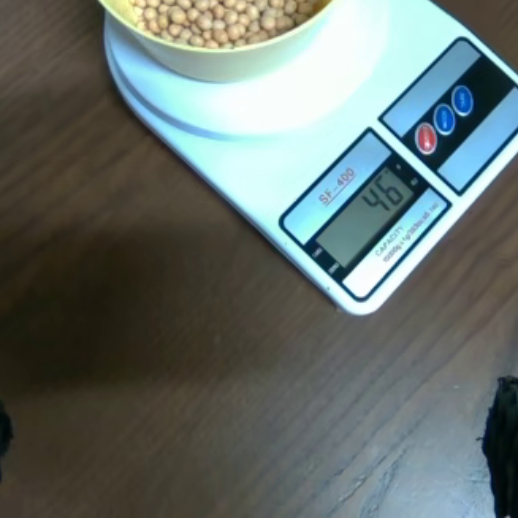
How big is the display at pixel (x=380, y=200) along its longest side?
about 5.2 centimetres
In this image, is the display at pixel (x=380, y=200) narrower than 0.83 centimetres?
no
Camera distance of the scale at pixel (x=352, y=146)?
about 25.2 centimetres
Length of the straight line joining the scale at pixel (x=352, y=146) and the yellow scoop at pixel (x=225, y=68)?
about 7.5 centimetres
